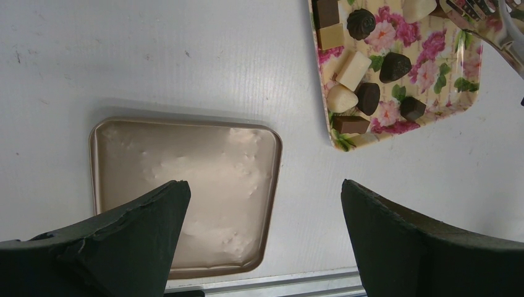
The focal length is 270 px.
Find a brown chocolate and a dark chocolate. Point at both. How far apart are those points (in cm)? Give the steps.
Brown chocolate: pixel (348, 125), depth ≈ 29.4 cm
Dark chocolate: pixel (395, 65), depth ≈ 29.0 cm
Gap in the image plane ≈ 8.3 cm
Depth gap = 29.4 − 29.0 = 0.4 cm
Straight-line distance = √(gap in the image plane² + depth gap²) = √(8.3² + 0.4²) = 8.3 cm
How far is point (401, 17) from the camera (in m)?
0.288
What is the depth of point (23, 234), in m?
0.258
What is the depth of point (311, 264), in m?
0.379
